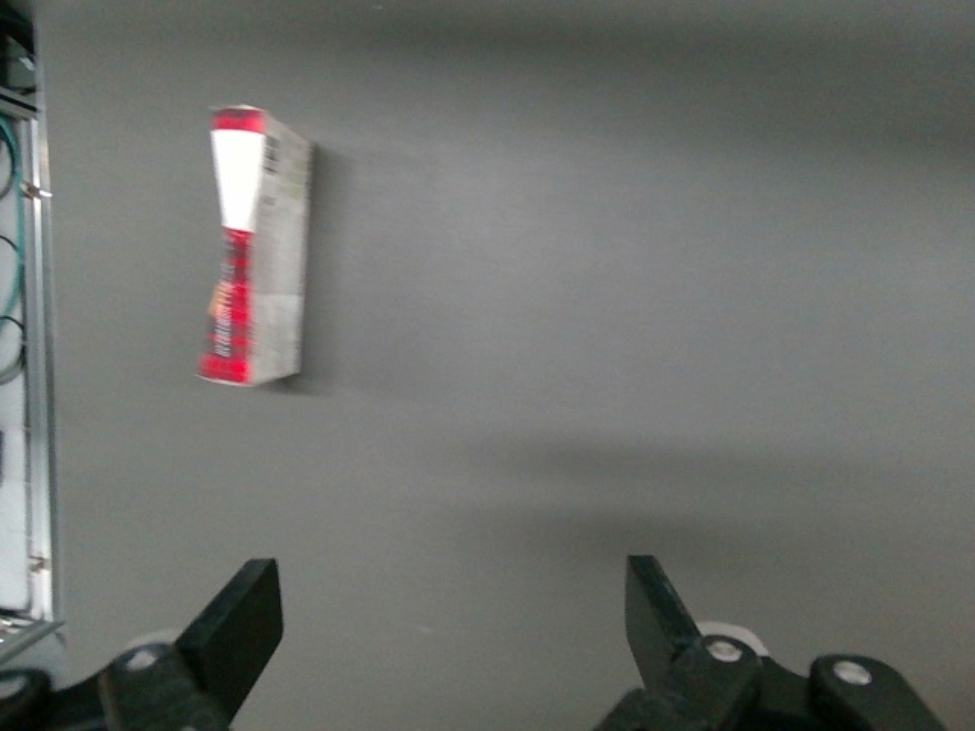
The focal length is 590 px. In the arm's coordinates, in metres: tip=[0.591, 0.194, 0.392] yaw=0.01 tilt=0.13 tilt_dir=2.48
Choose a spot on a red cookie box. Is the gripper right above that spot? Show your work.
Red cookie box: pixel (252, 252)
Where the gripper would land: (520, 395)
Error right in the image ≈ -0.201 m
Error up in the image ≈ 0.124 m
Image right, in the arm's axes = (cos(yaw), sin(yaw)) = (cos(0.01), sin(0.01)) = (1.000, 0.010)
Image up, in the arm's axes = (-sin(yaw), cos(yaw)) = (-0.010, 1.000)
Move = error right * image right + error up * image up = -0.201 * (1.000, 0.010) + 0.124 * (-0.010, 1.000) = (-0.202, 0.122) m
New position = tip + move = (0.591, 0.194) + (-0.202, 0.122) = (0.389, 0.316) m
Distance to move = sqrt((-0.202)^2 + 0.122^2) = 0.236 m
Lined up (within 0.02 m)? 0.236 >= 0.02, so no
